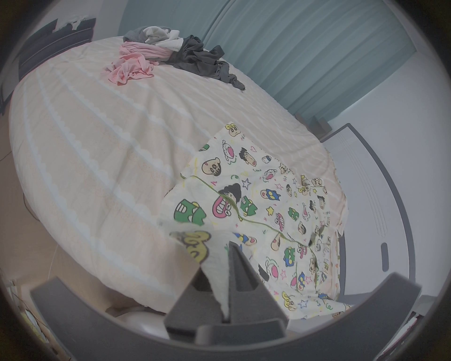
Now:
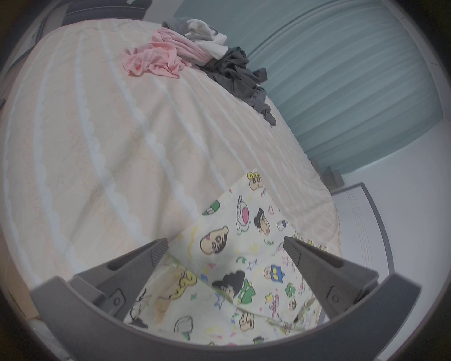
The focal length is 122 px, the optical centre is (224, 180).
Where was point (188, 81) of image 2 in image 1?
[160, 76]
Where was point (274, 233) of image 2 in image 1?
[261, 165]
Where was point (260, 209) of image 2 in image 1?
[243, 148]
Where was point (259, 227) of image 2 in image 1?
[245, 160]
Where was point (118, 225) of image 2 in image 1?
[147, 165]
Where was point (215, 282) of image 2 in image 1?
[219, 191]
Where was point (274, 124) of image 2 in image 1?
[244, 89]
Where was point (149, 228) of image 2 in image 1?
[167, 163]
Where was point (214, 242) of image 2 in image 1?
[211, 168]
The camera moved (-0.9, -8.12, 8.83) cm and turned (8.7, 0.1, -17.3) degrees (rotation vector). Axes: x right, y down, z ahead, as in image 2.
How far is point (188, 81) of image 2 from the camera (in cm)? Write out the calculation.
In image 1: (160, 76)
Lens distortion: too large to triangulate
Depth by eye ~ 25.9 cm
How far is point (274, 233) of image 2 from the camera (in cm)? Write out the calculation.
In image 1: (261, 165)
Lens distortion: too large to triangulate
Depth by eye ~ 25.1 cm
